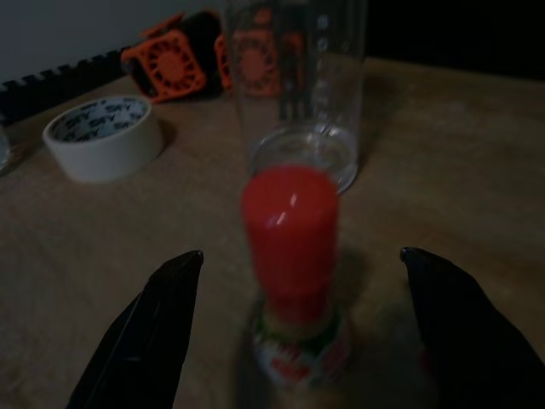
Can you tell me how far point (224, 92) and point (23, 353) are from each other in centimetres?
28.7

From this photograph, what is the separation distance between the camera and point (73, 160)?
0.811 ft

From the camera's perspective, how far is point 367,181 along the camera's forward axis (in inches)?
8.76

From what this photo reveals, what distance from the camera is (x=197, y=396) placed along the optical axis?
13.2 centimetres

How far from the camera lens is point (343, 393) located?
12.7cm

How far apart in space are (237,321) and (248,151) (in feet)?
0.351

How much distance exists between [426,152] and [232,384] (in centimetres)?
19.4

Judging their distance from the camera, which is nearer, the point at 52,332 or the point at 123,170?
the point at 52,332

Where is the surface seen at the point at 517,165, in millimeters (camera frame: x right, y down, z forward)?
(156, -22, 219)

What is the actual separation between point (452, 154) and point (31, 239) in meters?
0.281

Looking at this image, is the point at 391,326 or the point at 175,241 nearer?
the point at 391,326

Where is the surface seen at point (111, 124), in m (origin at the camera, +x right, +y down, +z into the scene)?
(-0.141, -0.066, 0.299)

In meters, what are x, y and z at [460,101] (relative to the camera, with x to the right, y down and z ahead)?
(0.160, -0.084, 0.293)

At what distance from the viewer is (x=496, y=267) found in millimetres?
162

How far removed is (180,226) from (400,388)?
0.472ft

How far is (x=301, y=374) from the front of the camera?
0.119m

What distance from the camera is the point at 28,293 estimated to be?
7.16 inches

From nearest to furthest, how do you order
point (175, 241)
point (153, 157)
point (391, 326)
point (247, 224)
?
1. point (247, 224)
2. point (391, 326)
3. point (175, 241)
4. point (153, 157)

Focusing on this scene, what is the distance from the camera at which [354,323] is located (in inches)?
5.78

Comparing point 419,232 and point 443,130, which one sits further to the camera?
point 443,130

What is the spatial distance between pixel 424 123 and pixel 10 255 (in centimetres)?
29.9

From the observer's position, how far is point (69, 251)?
8.02 inches

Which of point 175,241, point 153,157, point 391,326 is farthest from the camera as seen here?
point 153,157
